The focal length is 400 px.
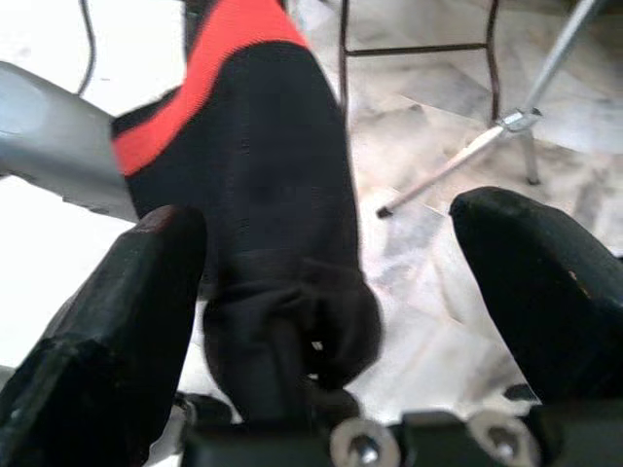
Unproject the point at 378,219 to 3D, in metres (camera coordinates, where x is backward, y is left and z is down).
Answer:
(-1.028, -0.172, -0.024)

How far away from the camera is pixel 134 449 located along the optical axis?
2.47 inches

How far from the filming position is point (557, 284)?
0.215ft

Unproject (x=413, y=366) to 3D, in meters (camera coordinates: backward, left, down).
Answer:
(-0.891, -0.230, 0.313)

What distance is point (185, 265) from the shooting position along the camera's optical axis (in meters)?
0.081

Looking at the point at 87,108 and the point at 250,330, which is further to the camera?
the point at 87,108

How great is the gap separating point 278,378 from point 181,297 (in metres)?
0.027

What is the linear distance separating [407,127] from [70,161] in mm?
1000

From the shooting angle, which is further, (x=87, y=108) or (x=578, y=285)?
(x=87, y=108)

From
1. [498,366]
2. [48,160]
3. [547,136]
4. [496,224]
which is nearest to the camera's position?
[496,224]

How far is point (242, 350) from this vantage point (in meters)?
0.085

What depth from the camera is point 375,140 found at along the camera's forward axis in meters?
1.125

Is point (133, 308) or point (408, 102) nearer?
point (133, 308)

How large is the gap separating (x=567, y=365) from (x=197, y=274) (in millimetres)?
71

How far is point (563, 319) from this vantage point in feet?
0.213

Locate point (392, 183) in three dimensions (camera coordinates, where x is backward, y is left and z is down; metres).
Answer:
(-1.070, -0.219, -0.123)

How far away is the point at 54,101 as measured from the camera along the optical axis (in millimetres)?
288

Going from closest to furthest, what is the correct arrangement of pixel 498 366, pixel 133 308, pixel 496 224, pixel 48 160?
pixel 133 308, pixel 496 224, pixel 48 160, pixel 498 366

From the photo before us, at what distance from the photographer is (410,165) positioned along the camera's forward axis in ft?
3.593

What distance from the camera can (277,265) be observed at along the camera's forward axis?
0.096m

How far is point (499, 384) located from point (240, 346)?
968 mm

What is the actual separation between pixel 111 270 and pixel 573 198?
1259 mm

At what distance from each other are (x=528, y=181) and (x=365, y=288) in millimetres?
1145
